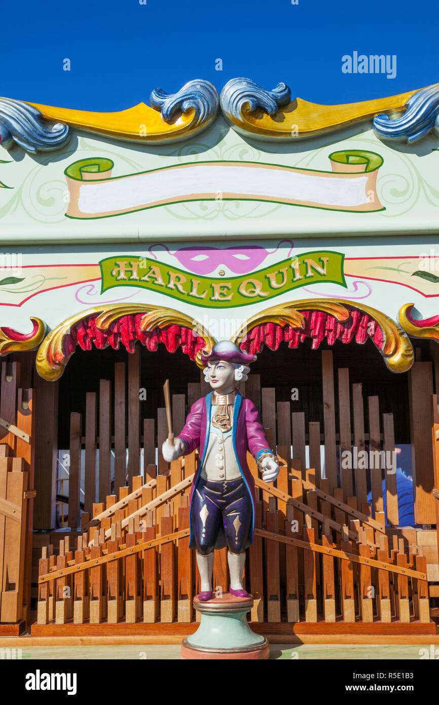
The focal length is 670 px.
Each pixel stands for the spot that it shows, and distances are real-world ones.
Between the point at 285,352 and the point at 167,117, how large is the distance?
262 centimetres

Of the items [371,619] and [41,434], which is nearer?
[371,619]

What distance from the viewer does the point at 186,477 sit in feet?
18.0

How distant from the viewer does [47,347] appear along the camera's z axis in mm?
5320

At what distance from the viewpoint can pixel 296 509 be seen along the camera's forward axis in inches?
212

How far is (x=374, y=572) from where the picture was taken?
5.04 m

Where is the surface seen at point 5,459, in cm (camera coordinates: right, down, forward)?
(-166, 83, 519)

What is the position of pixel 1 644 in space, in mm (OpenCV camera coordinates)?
(-1567, 2104, 4824)

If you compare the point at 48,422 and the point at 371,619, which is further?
the point at 48,422

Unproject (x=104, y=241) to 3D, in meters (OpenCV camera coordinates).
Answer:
(-0.94, -0.91, 5.48)

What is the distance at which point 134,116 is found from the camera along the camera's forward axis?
5.60 meters

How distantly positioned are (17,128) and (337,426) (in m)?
4.22

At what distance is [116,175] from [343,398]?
2801mm

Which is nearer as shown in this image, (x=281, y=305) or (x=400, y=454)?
(x=281, y=305)

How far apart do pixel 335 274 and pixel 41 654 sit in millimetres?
3554

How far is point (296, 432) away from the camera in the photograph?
595 cm

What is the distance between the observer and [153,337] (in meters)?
5.40

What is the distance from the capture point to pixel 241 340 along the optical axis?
5.27 m

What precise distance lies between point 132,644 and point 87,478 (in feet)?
5.39

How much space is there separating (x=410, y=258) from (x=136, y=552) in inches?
124

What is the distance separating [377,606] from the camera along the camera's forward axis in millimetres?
5047

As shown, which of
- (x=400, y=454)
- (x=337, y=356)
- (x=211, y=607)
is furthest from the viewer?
(x=400, y=454)

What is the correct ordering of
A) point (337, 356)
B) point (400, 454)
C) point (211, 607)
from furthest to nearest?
point (400, 454), point (337, 356), point (211, 607)
